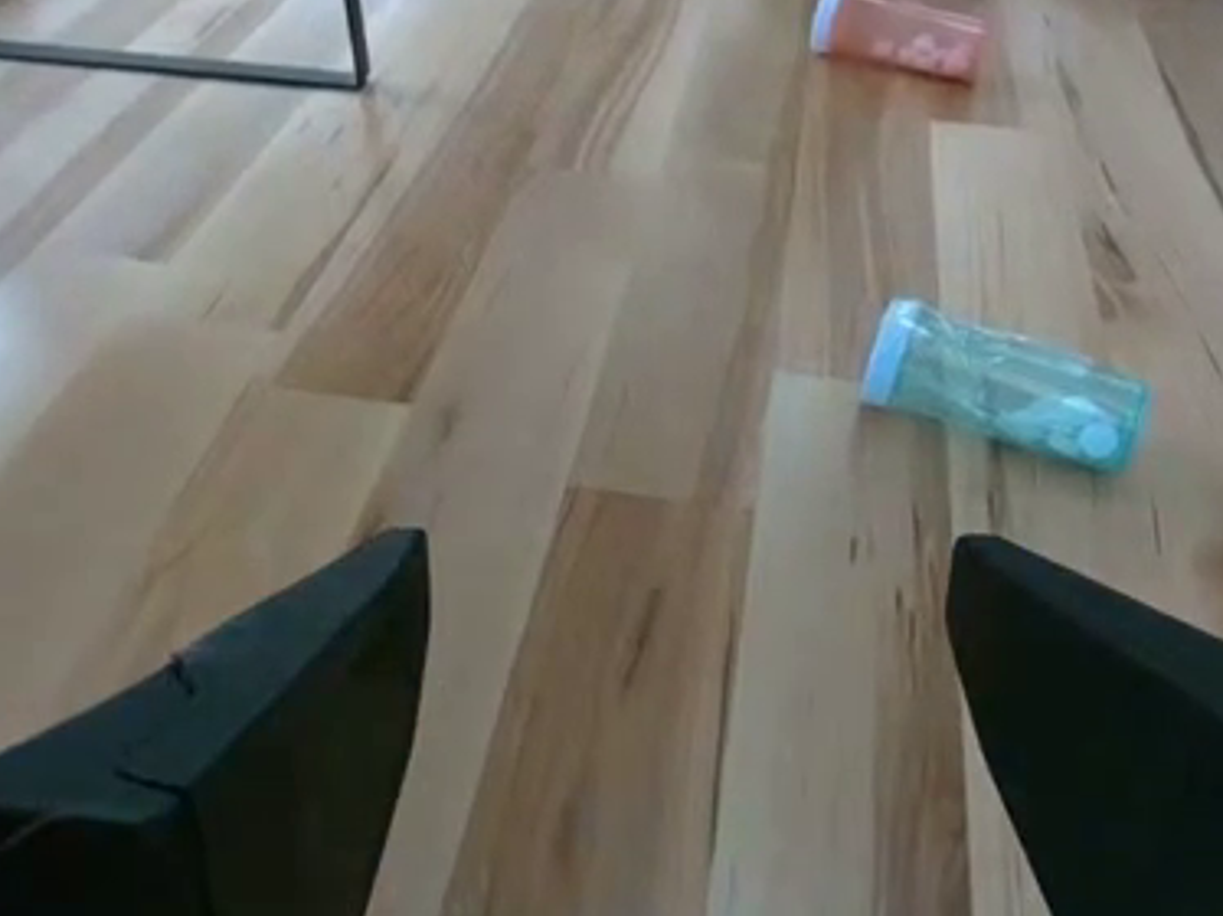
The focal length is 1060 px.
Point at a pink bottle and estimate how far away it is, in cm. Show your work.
Location: (904, 34)
Edges: (815, 12), (976, 57)
Apparent span = sqrt((976 - 815)^2 + (57 - 12)^2) = 167 px
Actual span ≈ 6.1 cm
Depth = focal length * actual span / apparent span = 1060 * 6.1 / 167 = 38.7 cm
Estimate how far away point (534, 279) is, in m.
0.302
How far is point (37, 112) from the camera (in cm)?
37.0
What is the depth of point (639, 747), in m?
0.199
